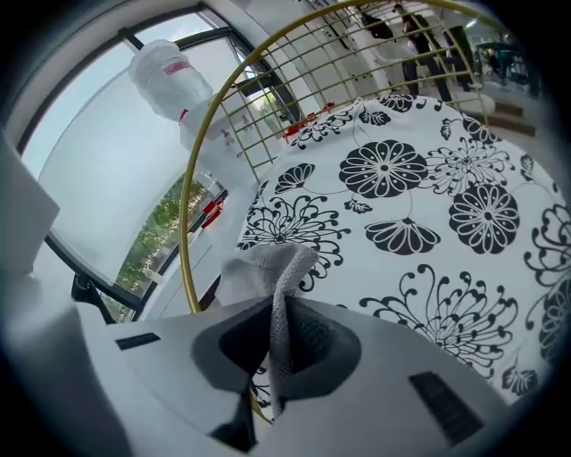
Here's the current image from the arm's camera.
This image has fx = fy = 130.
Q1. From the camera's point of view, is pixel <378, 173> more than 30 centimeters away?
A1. no

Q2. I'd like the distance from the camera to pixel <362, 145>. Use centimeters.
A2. About 14.9 centimeters.

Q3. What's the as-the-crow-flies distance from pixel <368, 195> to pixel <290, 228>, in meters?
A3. I get 0.108 meters.

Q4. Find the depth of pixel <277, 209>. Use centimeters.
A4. Somewhere near 20.3 centimeters.

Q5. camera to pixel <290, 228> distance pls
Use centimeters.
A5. Roughly 18.1 centimeters from the viewpoint.

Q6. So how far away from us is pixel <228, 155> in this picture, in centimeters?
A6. Estimated at 50.4 centimeters.

